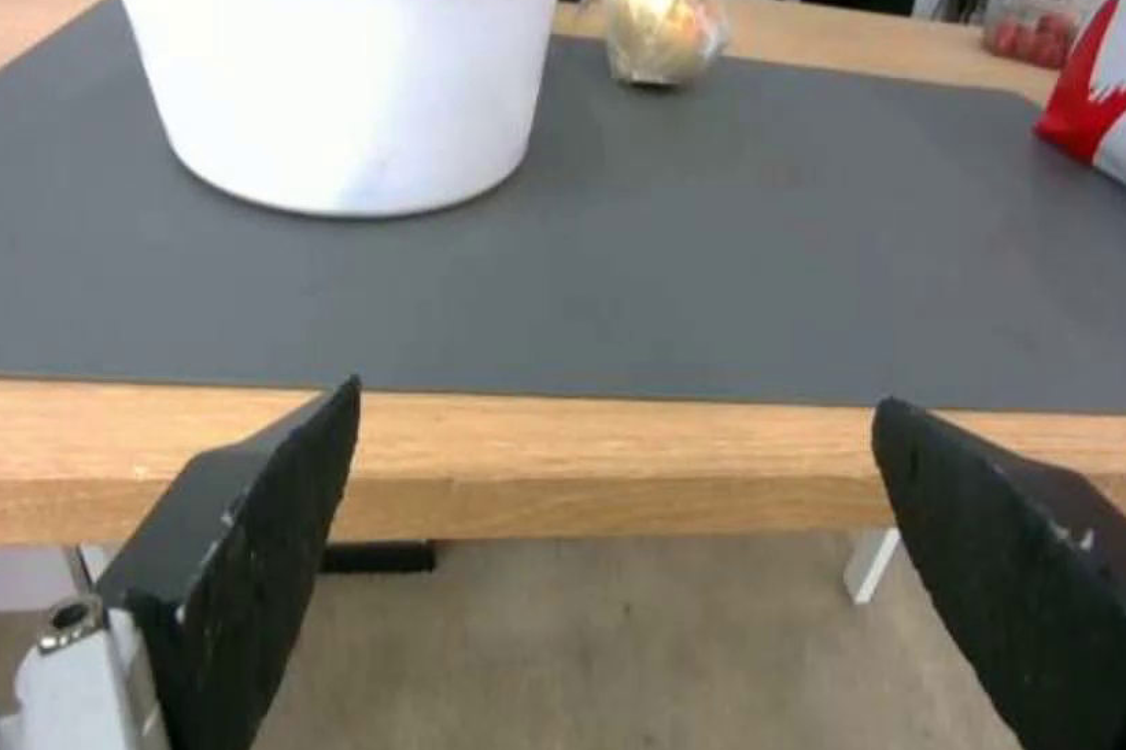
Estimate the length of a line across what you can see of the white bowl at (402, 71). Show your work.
True size ~ 17.7 cm
Endpoints: (144, 71), (542, 71)
Apparent size = 542 - 144 = 398 px
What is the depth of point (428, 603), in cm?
117.7
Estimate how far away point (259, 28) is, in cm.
25.0
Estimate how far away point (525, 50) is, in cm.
31.2
